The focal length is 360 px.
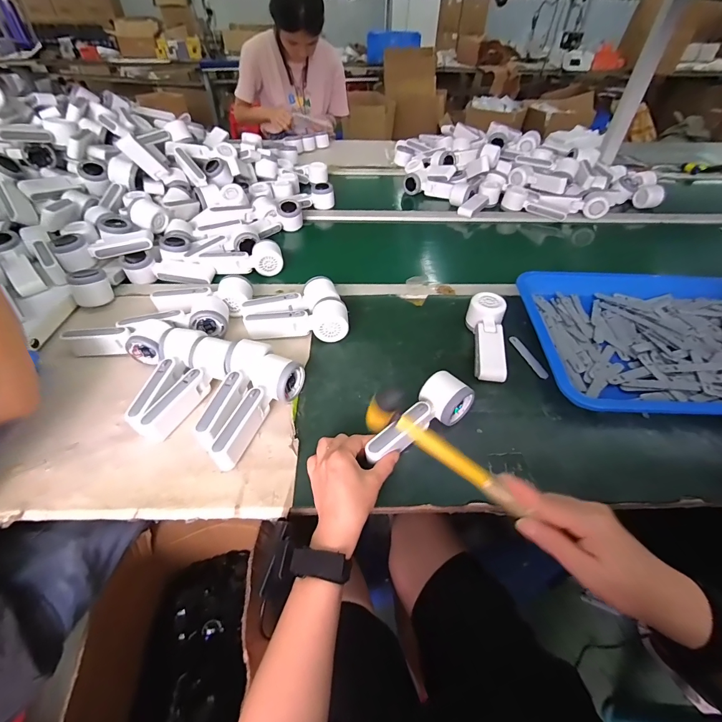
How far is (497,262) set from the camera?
114.7cm

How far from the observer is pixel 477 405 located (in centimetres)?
51.8

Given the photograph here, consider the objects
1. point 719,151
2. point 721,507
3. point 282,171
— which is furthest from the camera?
point 719,151

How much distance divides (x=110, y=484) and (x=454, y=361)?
1.627ft

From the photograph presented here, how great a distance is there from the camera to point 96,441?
47.5 centimetres

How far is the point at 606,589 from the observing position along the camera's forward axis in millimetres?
275

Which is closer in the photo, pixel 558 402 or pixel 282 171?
pixel 558 402

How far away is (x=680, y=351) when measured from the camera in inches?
22.69

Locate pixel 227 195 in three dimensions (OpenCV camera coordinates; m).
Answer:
(-0.316, -0.394, 0.857)

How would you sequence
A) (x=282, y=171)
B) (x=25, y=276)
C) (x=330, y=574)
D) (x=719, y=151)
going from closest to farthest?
1. (x=330, y=574)
2. (x=25, y=276)
3. (x=282, y=171)
4. (x=719, y=151)

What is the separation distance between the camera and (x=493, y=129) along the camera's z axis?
1.120 meters

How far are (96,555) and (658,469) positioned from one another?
81.4 centimetres

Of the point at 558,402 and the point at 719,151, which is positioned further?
the point at 719,151

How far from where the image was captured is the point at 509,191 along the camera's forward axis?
3.228 feet

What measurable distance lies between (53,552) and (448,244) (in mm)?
1158

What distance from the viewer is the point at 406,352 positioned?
23.24 inches

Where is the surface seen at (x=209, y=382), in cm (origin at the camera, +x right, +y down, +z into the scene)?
(-22.2, 3.1, 52.8)

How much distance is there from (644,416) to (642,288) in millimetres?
322

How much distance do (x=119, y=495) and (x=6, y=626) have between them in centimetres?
24.4

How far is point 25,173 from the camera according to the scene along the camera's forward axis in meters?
0.759

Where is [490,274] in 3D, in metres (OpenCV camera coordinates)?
(0.425, -0.284, 1.178)

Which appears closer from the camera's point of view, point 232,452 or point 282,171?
point 232,452

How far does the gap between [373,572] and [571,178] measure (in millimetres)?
1120
